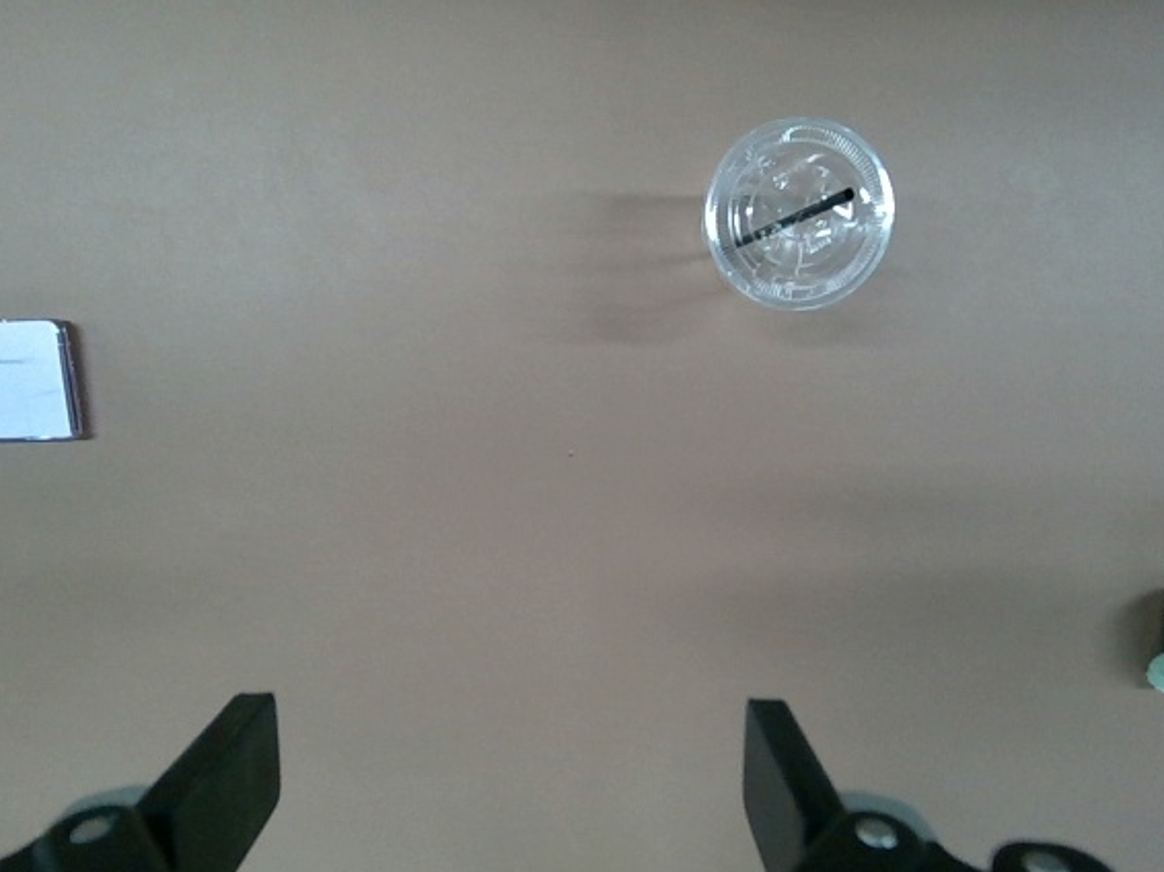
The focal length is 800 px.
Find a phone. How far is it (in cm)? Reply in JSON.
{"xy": [23, 379], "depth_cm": 56.2}
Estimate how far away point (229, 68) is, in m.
0.543
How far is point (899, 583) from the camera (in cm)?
58.9
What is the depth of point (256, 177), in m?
0.554
